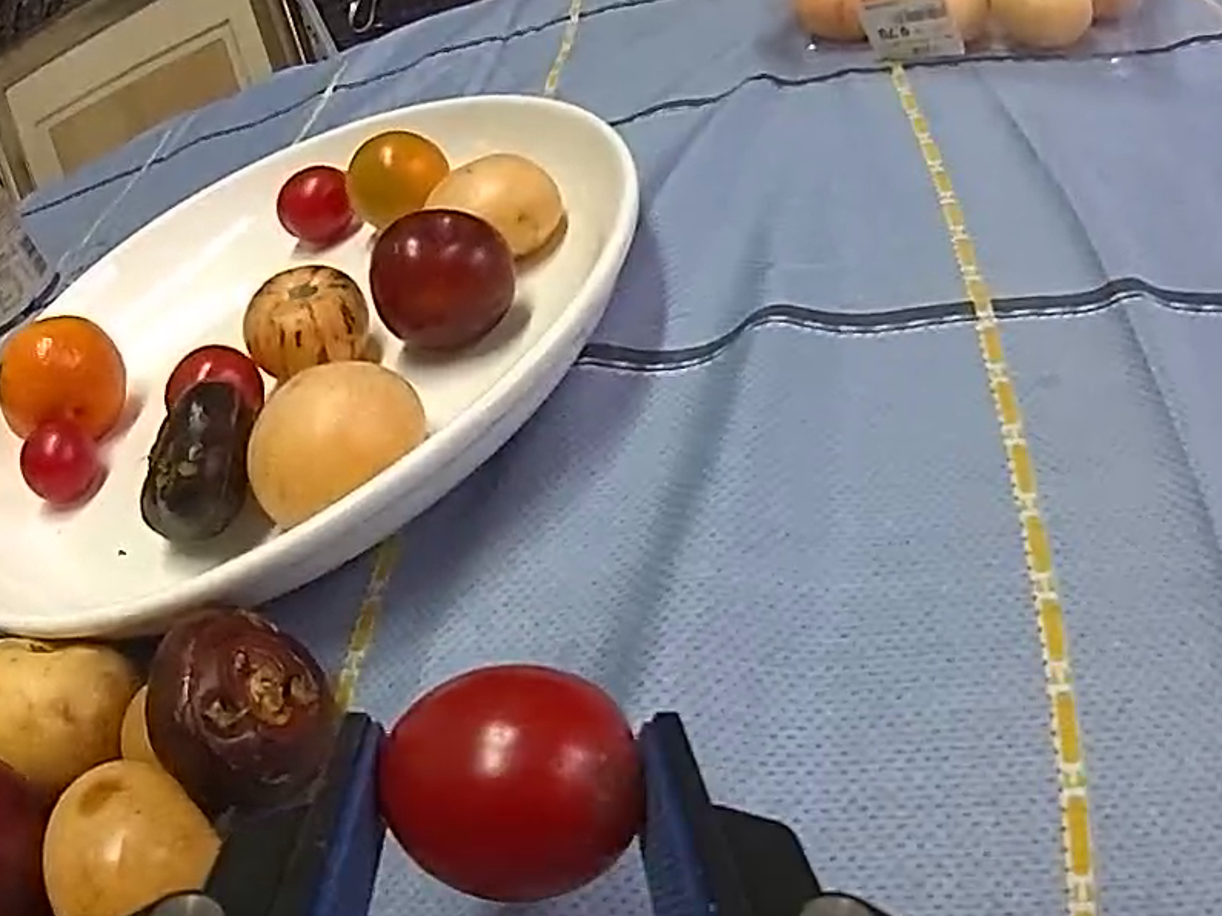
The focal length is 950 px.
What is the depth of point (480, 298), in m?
0.252
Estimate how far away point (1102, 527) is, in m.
0.164
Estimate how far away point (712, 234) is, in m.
0.281
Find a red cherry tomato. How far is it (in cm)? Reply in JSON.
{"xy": [515, 806], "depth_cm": 11.5}
